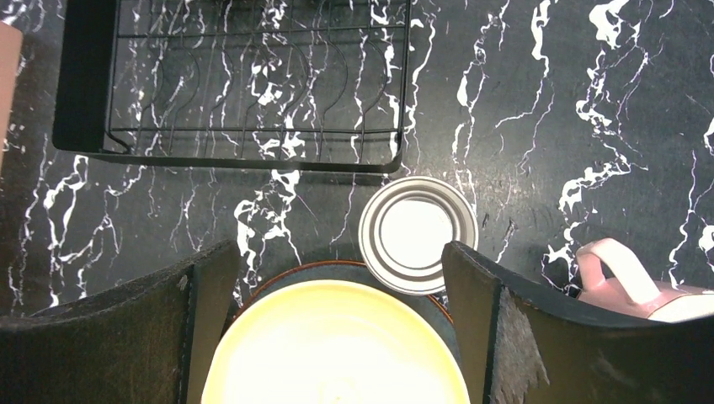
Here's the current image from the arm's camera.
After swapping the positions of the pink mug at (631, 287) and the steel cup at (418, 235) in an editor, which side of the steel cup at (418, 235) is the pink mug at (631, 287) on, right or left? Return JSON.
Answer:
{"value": "left"}
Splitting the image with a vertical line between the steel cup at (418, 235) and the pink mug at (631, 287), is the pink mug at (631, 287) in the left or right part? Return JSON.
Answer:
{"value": "right"}
